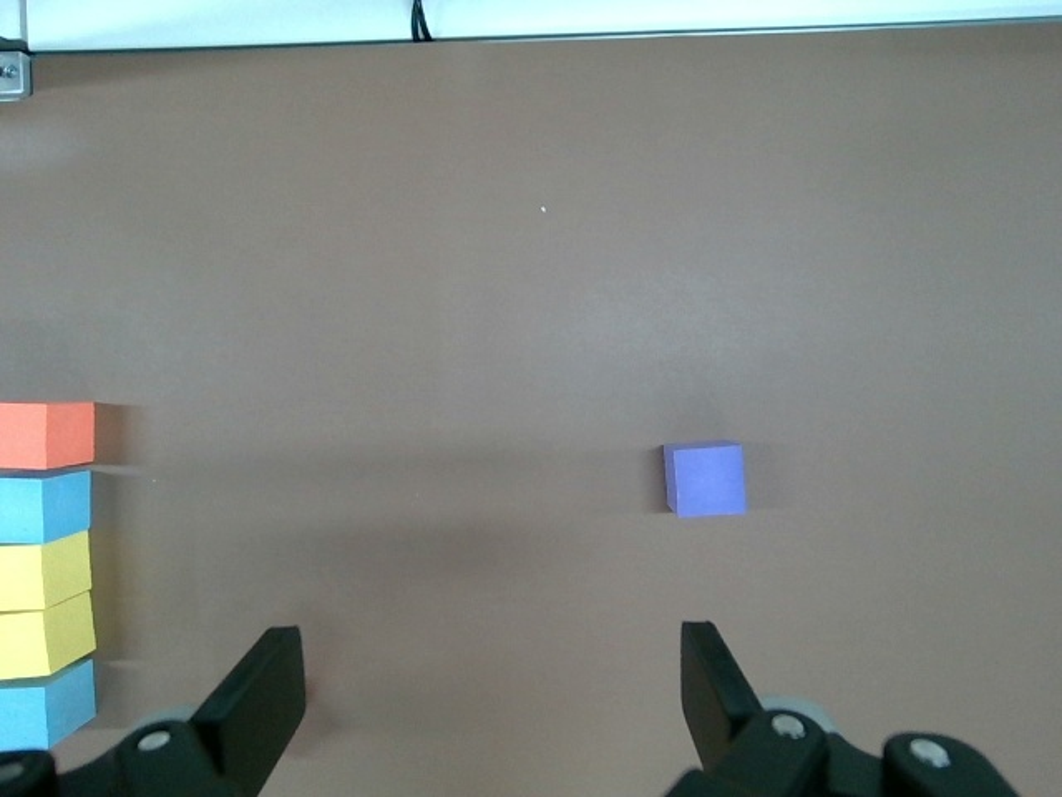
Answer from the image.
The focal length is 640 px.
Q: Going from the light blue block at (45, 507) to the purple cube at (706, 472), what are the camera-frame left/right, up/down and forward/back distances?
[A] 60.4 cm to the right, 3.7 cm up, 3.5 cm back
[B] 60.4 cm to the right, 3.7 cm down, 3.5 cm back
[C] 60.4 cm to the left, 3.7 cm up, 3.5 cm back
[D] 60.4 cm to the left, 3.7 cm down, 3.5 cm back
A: A
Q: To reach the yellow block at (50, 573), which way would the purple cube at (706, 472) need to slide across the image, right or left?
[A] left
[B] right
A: A
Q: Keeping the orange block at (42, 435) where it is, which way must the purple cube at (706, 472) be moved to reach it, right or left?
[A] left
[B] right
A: A
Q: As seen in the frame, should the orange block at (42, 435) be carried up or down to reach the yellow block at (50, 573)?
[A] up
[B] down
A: B
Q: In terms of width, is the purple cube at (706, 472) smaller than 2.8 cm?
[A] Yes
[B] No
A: B
